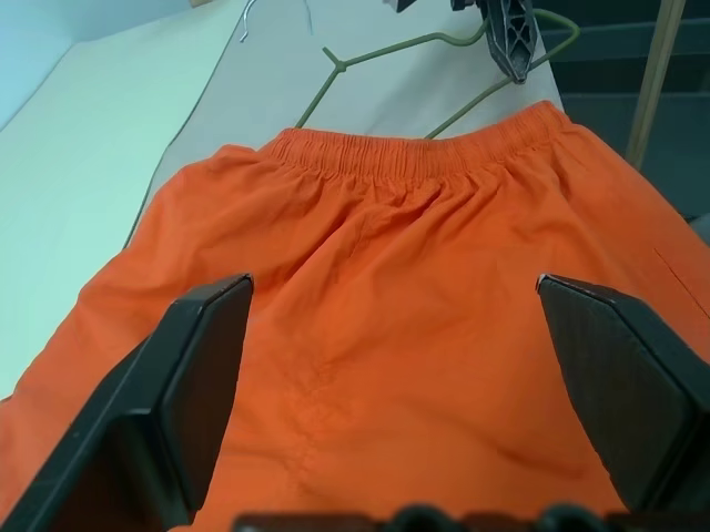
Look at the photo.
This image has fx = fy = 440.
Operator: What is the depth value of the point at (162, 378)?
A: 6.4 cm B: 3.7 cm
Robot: A
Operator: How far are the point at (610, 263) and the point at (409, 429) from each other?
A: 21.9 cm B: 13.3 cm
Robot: B
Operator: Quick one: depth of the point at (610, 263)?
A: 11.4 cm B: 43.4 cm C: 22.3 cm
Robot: C
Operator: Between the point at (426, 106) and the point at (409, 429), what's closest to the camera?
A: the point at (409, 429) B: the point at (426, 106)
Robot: A
